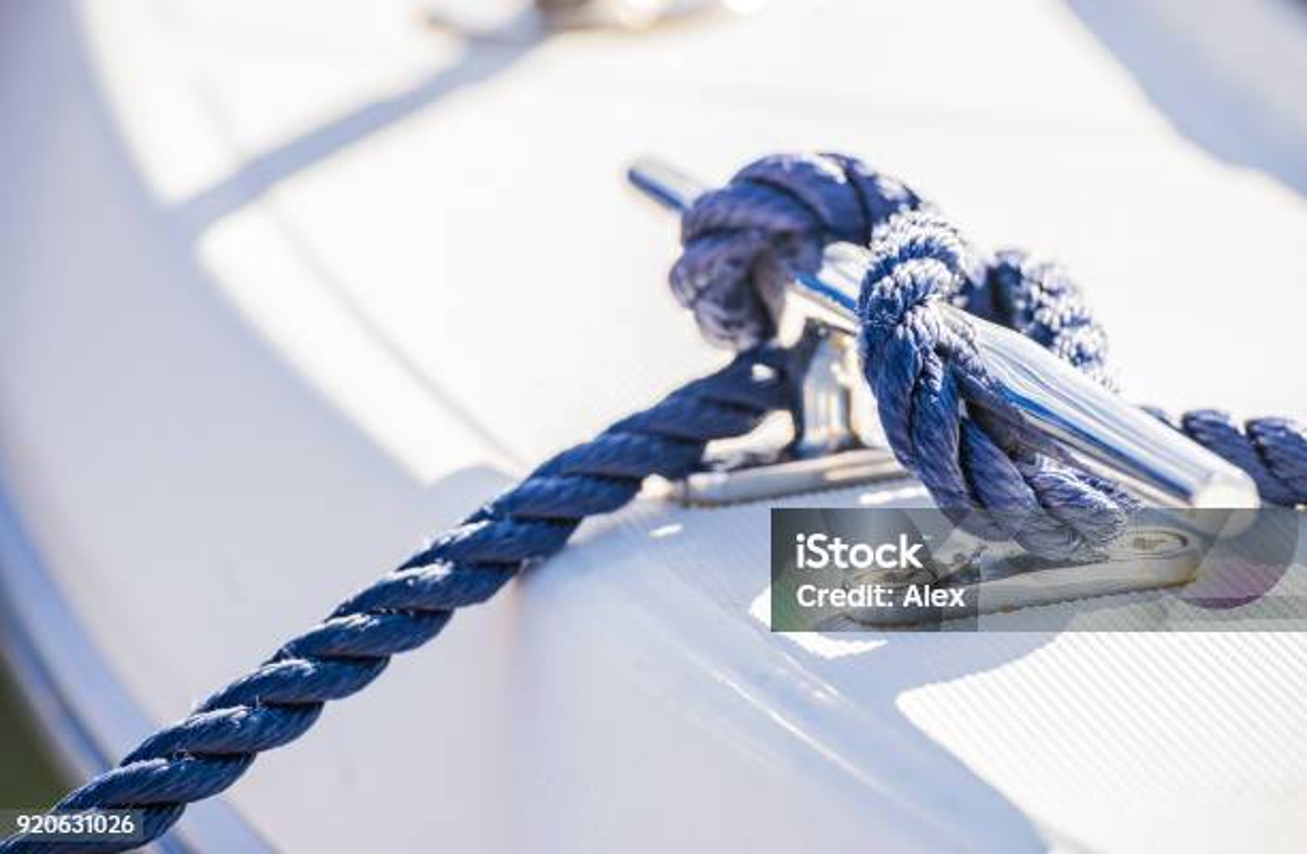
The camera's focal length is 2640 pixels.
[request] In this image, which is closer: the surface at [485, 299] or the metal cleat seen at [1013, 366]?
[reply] It looks like the metal cleat seen at [1013, 366] is nearer.
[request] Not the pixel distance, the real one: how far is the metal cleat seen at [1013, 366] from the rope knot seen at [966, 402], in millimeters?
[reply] About 16 millimeters, straight-line.
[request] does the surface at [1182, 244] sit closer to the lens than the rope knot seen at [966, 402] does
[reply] no
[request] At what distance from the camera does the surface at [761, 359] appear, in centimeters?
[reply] I'd say 79.6 centimeters.
